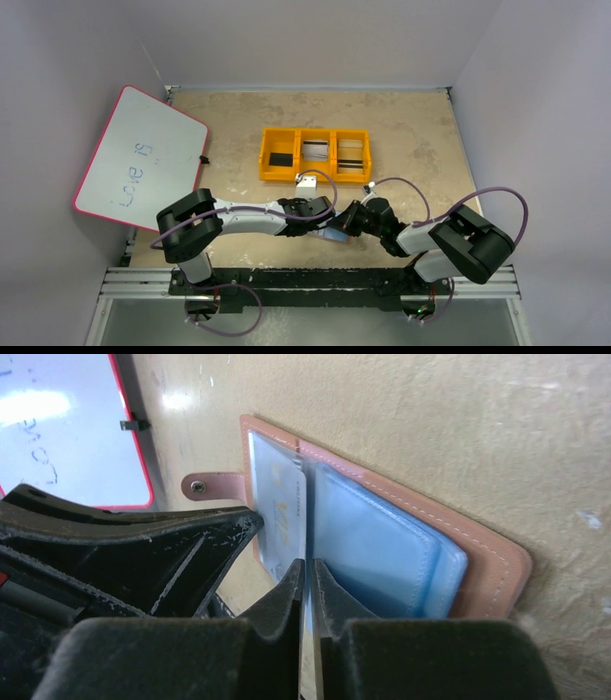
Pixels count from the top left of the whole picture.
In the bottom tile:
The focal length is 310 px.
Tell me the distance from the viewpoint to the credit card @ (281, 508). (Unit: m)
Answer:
0.167 meters
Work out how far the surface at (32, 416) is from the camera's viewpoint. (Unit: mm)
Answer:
480 millimeters
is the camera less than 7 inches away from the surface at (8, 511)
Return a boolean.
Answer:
true
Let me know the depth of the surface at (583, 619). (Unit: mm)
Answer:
70 millimeters
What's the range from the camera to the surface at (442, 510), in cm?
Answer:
9.0 centimeters
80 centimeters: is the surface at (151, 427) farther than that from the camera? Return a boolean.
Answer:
false
